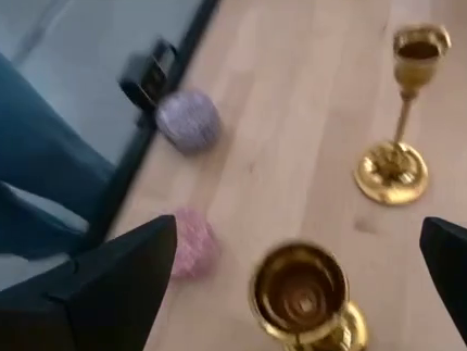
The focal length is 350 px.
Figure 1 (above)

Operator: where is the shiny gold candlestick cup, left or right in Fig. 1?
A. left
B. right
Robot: B
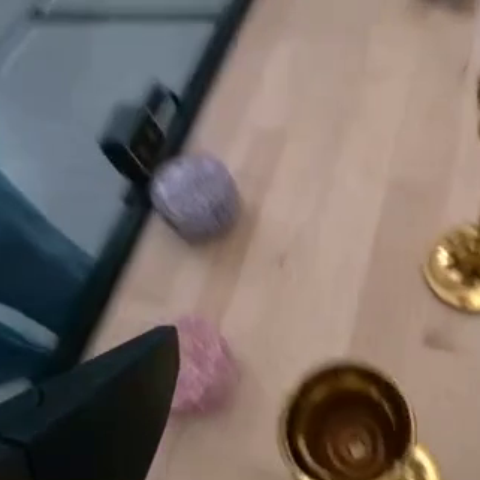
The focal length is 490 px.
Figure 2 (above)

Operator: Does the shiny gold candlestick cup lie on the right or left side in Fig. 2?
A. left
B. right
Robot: B
